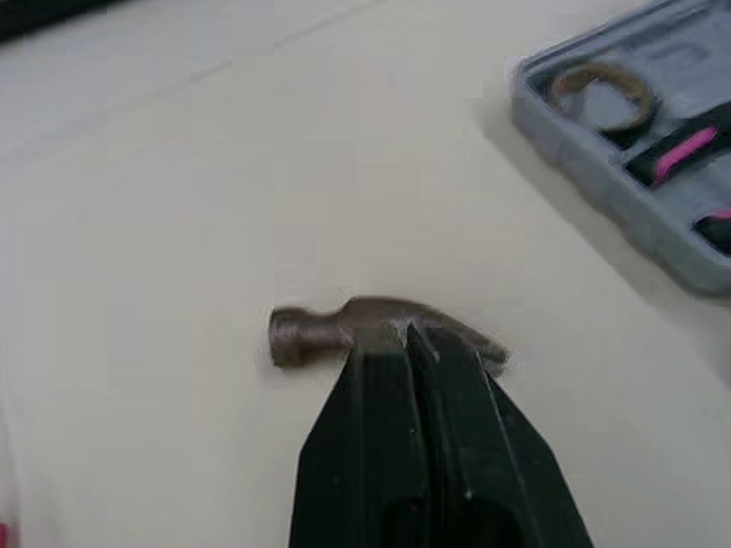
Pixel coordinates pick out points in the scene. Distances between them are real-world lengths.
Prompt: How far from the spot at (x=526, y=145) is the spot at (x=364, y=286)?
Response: That's roughly 9.2 cm.

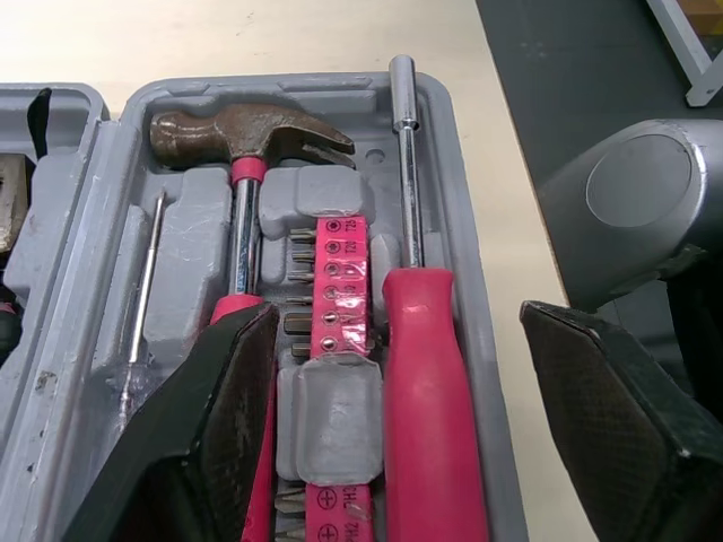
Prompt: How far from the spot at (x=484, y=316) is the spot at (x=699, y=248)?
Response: That's roughly 18.5 cm.

